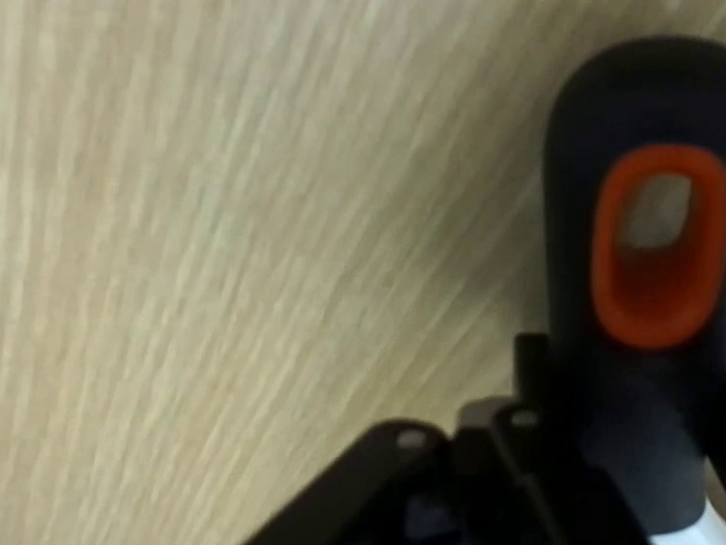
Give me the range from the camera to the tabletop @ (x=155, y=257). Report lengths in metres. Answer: 0.184
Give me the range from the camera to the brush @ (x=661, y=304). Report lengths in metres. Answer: 0.123
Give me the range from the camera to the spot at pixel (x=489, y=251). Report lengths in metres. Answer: 0.161
